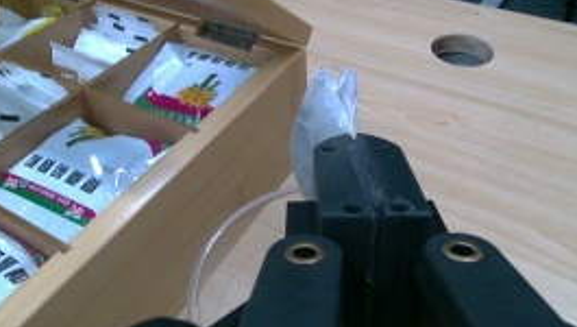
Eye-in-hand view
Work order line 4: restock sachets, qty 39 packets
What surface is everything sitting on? A light wood-grain tabletop
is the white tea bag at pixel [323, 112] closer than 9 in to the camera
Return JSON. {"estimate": true}
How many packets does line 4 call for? 39 packets
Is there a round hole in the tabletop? Yes, there's one near the top right.
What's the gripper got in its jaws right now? It looks like a small whitish, translucent packet or bag pinched at the tip.
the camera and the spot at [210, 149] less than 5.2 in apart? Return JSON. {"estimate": false}
